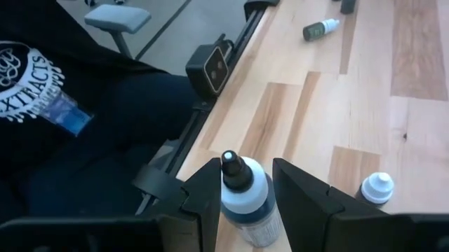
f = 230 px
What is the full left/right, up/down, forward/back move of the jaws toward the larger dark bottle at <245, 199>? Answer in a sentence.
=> The hand-frame displacement from the fingertips to the larger dark bottle at <245, 199> is 1 millimetre to the left, 18 millimetres down and 3 millimetres back.
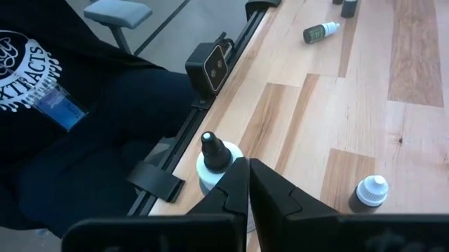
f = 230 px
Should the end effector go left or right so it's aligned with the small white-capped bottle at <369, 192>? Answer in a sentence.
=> The small white-capped bottle at <369, 192> lies to the gripper's right.
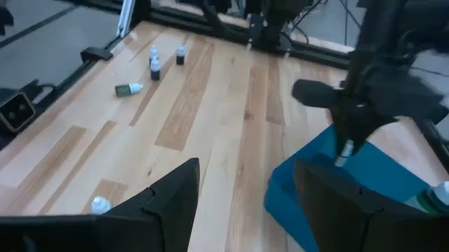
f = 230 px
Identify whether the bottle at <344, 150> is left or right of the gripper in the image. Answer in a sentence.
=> Relative to my fingers, the bottle at <344, 150> is on my right.
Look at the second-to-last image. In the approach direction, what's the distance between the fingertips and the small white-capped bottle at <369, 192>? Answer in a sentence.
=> Depth-wise, along the approach, the small white-capped bottle at <369, 192> lies in front of the fingers by 32 millimetres.
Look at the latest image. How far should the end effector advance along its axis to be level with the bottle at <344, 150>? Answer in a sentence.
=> The gripper's remaining advance to be level with the bottle at <344, 150> is 208 millimetres.
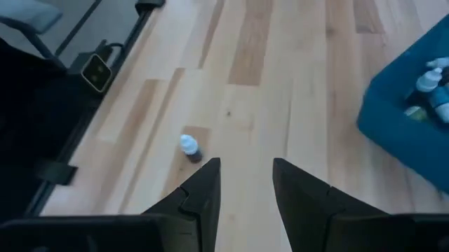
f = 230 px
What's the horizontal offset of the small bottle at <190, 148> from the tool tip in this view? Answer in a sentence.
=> Taken left-right from the claw, the small bottle at <190, 148> is located 48 millimetres to the left.
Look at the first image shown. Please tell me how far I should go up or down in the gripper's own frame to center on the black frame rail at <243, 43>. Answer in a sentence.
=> Relative to where the jaws point in the wrist view, the black frame rail at <243, 43> is 53 millimetres up.
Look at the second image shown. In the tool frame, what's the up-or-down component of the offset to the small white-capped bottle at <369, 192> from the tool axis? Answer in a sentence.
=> In the tool frame, the small white-capped bottle at <369, 192>'s up/down displacement from the approach line is 39 millimetres down.
